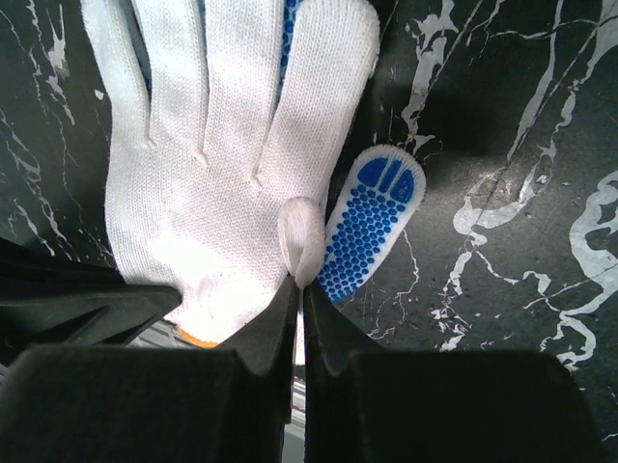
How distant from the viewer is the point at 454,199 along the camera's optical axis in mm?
147

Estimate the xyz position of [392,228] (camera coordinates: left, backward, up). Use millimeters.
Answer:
(-35, -162, 3)

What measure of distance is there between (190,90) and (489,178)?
0.119 m

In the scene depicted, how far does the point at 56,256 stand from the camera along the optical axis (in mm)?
329

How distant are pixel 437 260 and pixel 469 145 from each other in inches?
2.20

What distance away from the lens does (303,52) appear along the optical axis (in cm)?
12.5

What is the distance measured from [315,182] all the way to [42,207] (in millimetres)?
247

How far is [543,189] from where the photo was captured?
131 mm

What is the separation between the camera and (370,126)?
0.469 feet

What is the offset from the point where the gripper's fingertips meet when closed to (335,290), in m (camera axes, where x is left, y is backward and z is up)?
(-0.015, -0.040, -0.008)

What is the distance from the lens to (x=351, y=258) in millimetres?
179

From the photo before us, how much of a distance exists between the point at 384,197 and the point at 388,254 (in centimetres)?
3.5

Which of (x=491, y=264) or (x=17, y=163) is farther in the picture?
(x=17, y=163)

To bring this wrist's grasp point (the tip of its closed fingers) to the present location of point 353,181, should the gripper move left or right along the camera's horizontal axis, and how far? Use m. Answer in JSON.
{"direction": "right", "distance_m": 0.021}

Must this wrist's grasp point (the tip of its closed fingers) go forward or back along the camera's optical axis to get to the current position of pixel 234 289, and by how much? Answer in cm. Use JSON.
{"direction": "forward", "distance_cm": 2.9}

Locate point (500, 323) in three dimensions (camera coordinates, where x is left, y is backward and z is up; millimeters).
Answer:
(-89, -175, -41)

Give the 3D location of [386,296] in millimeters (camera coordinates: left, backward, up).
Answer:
(-40, -195, -31)

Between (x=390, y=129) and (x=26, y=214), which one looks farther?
(x=26, y=214)

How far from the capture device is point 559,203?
132 millimetres

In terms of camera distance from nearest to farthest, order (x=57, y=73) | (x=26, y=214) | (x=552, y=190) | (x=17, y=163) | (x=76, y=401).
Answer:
(x=76, y=401), (x=552, y=190), (x=57, y=73), (x=17, y=163), (x=26, y=214)

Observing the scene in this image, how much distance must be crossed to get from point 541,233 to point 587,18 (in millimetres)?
72

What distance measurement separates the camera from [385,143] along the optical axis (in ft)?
0.474

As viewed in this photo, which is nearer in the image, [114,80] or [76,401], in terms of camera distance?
[76,401]

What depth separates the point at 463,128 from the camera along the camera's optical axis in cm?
13.0

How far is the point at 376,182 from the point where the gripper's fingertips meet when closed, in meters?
0.050

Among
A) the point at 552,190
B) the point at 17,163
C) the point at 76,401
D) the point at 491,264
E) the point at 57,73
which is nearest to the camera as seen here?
the point at 76,401

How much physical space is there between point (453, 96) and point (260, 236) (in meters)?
0.090
